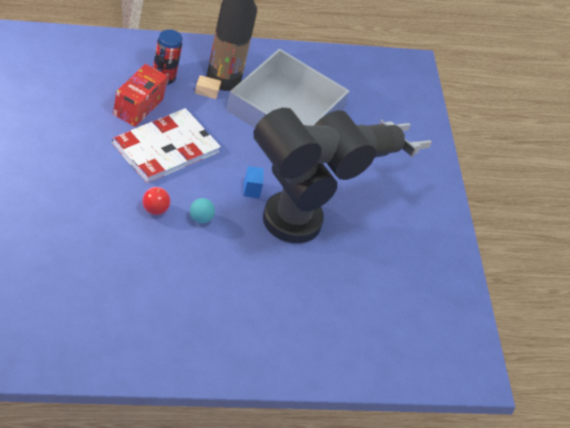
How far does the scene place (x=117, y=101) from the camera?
12.654ft

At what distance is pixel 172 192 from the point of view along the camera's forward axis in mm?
3765

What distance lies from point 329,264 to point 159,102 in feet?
1.982

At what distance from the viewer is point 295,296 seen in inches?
142.73

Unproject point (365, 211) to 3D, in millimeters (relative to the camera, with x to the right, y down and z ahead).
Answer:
(189, -5, 3837)

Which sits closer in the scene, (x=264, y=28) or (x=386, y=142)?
(x=386, y=142)

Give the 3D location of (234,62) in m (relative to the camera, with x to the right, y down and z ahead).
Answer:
(-0.121, -0.364, 3.954)

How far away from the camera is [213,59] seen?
13.033 feet

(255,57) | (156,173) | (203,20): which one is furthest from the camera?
(203,20)

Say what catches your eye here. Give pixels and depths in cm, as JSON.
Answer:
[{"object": "book", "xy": [166, 145], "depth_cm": 383.3}, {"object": "bin", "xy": [287, 91], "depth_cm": 405.7}]

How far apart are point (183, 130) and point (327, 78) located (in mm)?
399

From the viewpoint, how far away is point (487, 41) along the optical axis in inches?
227.43

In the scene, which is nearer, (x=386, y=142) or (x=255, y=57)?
(x=386, y=142)

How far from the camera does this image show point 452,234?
12.598ft

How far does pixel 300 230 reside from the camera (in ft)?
12.178

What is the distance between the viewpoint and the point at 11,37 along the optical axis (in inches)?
157.69

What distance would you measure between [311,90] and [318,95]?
0.078 feet

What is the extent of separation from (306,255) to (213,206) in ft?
0.784
